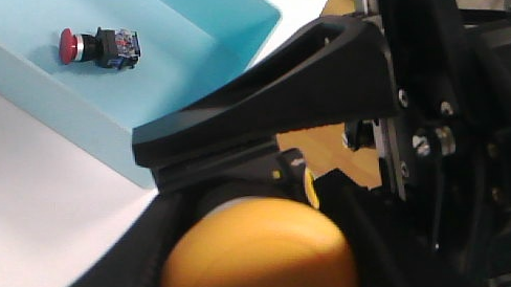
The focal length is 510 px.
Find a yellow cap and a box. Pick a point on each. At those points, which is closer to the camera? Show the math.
Yellow cap: at (258, 278), depth ~ 9.0 cm
Box: at (201, 85), depth ~ 61.7 cm
Depths: 9.0 < 61.7
Answer: yellow cap
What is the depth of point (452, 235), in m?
0.158
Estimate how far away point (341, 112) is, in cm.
14.8
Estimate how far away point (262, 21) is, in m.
0.618
